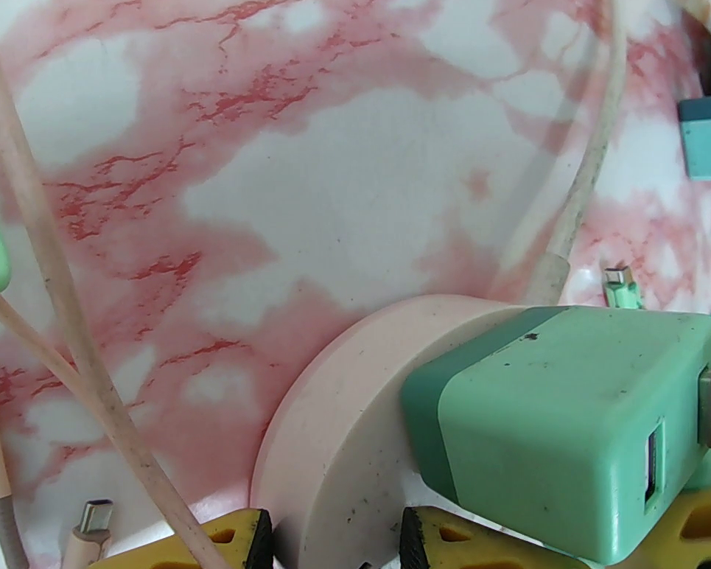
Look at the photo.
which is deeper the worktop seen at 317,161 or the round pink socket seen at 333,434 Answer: the worktop
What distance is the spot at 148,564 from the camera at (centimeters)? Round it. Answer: 6 centimeters
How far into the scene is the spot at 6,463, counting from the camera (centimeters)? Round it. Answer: 8 centimeters
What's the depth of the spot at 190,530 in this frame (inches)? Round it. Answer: 3 inches
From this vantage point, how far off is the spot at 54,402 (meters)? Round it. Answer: 0.08 meters
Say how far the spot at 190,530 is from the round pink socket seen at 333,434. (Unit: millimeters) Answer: 31 millimeters
